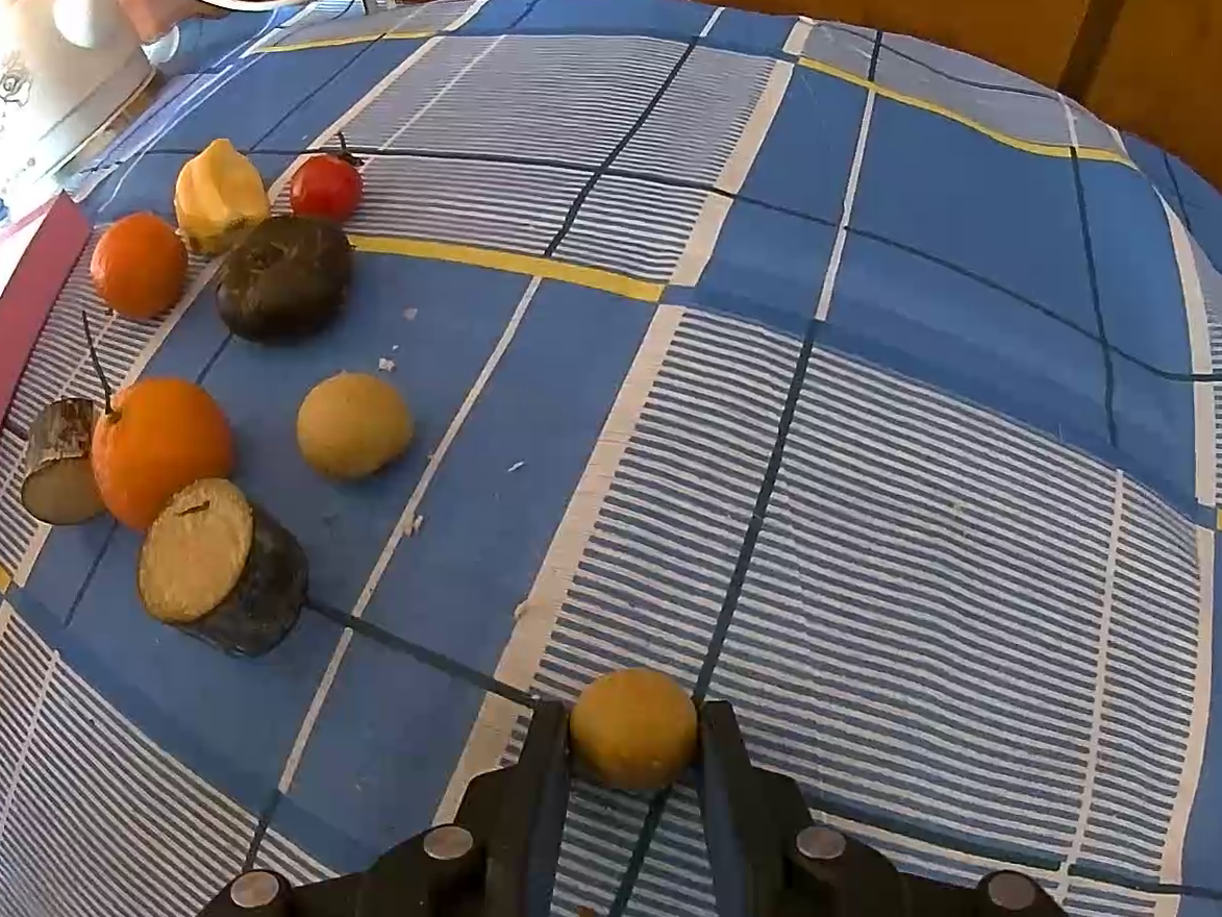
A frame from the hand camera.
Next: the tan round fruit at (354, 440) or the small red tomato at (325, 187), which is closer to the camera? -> tan round fruit
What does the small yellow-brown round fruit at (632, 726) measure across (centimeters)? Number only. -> 2.3
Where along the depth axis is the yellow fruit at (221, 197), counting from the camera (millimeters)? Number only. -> 170
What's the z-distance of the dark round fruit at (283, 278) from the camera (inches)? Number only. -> 5.9
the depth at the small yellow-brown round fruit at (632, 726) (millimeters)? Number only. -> 108
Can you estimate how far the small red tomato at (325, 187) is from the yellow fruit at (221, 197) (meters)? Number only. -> 0.048
